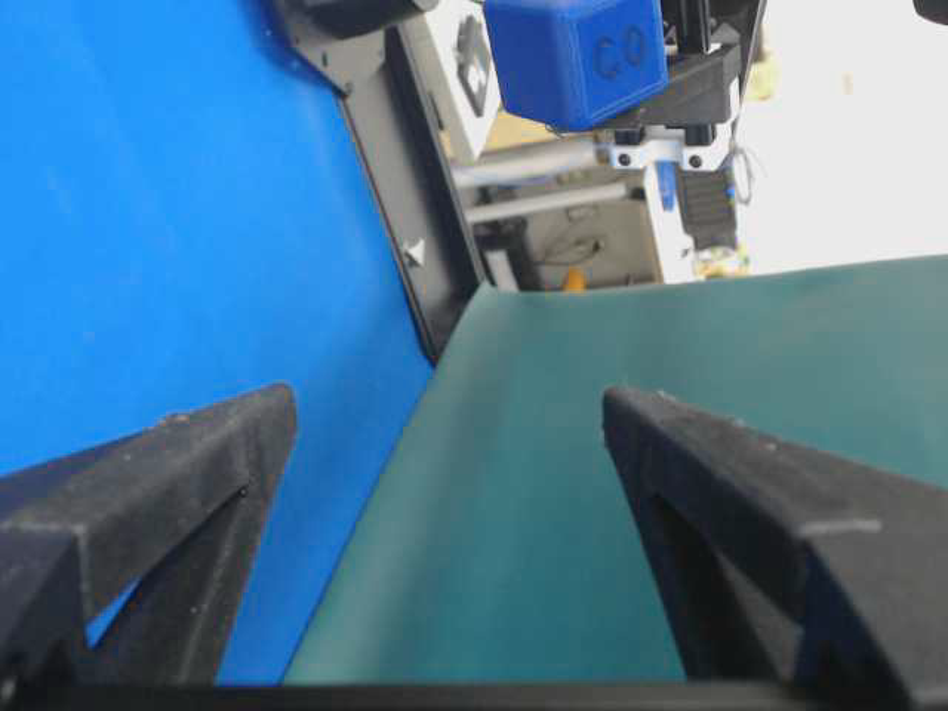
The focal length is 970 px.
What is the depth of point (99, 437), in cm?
48.7
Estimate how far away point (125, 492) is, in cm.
10.1
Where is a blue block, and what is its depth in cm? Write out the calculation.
Position in the image: (578, 59)
Edges: (496, 65), (665, 65)
Apparent span = 665 - 496 = 169 px
Actual span ≈ 5.4 cm
Distance from the camera = focal length * actual span / apparent span = 970 * 5.4 / 169 = 31.0 cm
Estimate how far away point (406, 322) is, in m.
0.83
